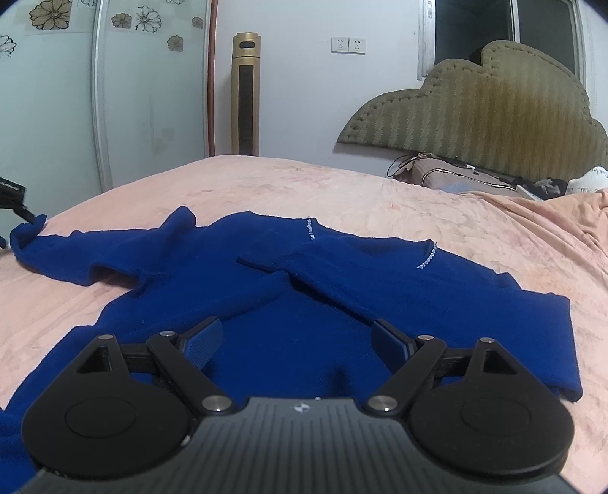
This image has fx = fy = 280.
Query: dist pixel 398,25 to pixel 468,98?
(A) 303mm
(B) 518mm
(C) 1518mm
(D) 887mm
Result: (B) 518mm
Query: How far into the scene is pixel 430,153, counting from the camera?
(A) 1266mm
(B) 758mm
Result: (A) 1266mm
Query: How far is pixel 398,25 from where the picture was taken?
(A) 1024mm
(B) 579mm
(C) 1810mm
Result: (A) 1024mm
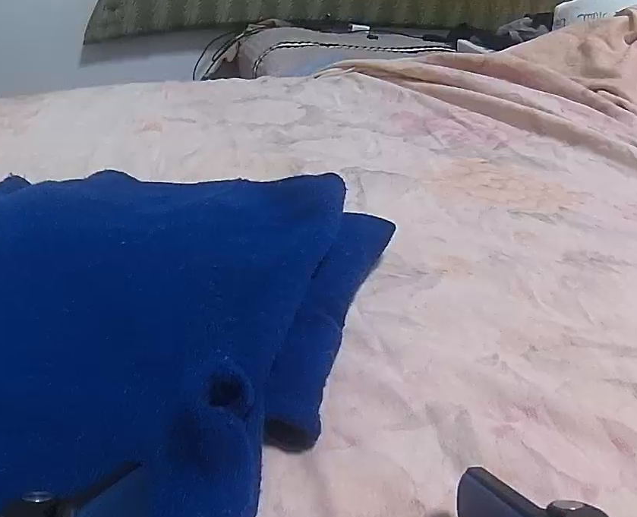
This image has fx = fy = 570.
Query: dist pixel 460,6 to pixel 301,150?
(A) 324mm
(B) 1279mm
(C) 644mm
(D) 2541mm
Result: (B) 1279mm
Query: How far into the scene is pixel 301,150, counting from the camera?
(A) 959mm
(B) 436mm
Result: (B) 436mm
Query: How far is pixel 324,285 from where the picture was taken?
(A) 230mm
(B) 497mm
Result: (A) 230mm
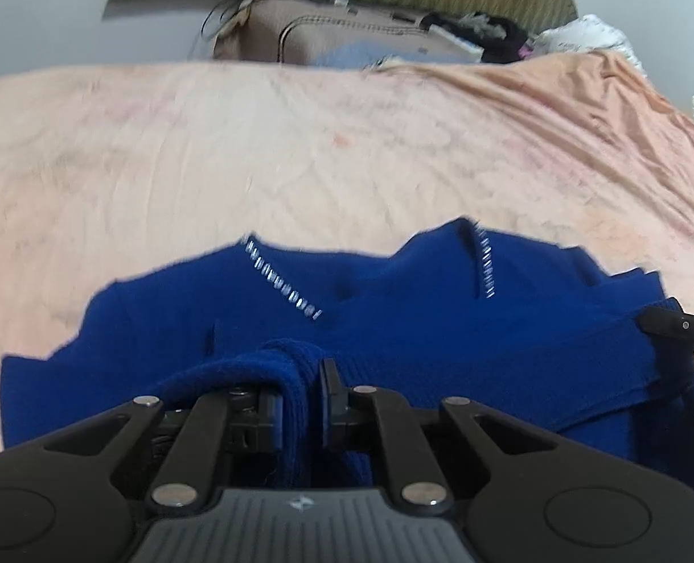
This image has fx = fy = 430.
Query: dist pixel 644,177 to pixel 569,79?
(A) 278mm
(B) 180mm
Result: (A) 278mm
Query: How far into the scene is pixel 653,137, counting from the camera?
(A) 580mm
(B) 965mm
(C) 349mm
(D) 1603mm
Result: (A) 580mm
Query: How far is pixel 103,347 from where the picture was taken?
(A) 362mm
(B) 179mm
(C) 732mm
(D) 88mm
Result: (B) 179mm
